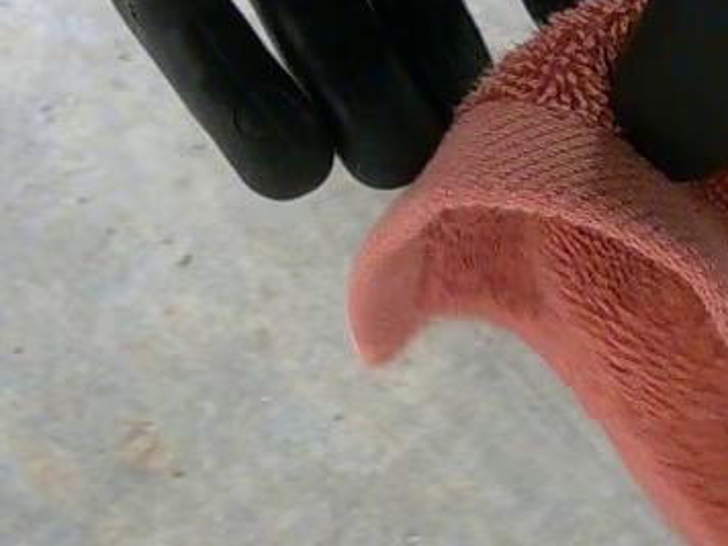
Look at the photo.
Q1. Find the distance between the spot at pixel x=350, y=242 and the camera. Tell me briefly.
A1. Maybe 667 millimetres.

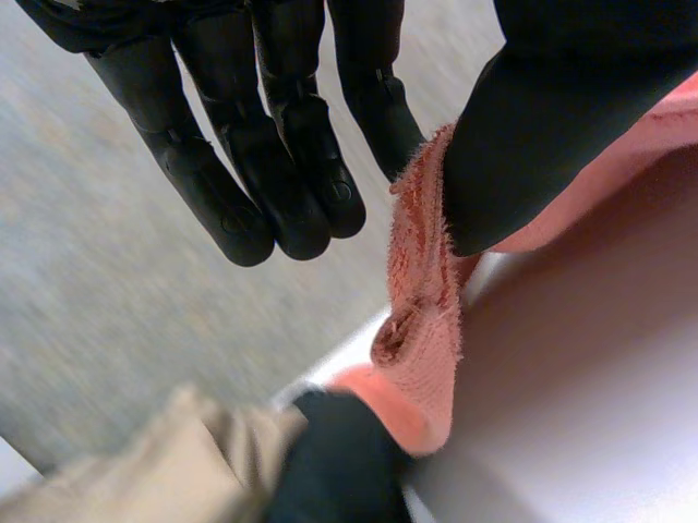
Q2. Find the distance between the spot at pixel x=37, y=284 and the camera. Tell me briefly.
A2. Maybe 507 millimetres.

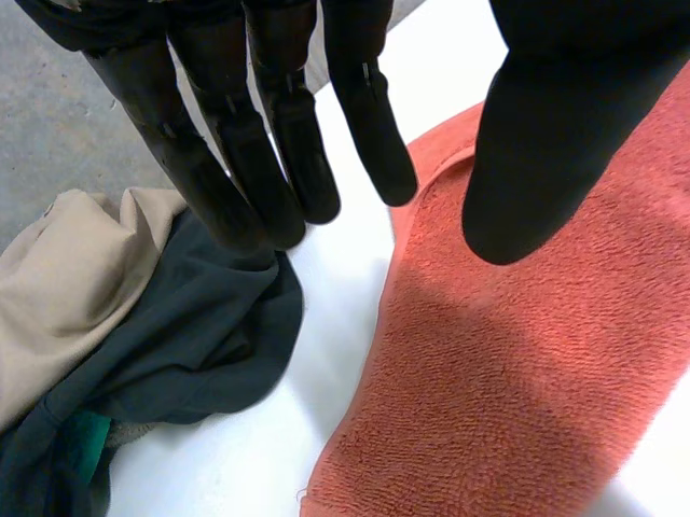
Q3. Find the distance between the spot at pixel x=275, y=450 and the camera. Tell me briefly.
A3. Maybe 225 millimetres.

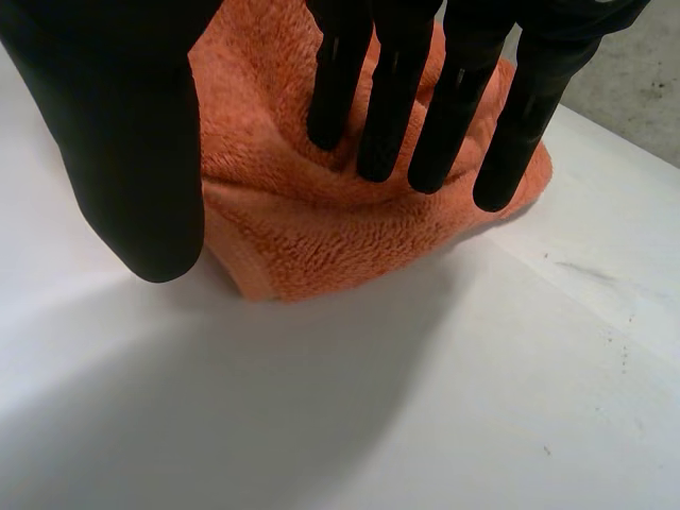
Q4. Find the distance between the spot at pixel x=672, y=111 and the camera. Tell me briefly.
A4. Maybe 572 millimetres.

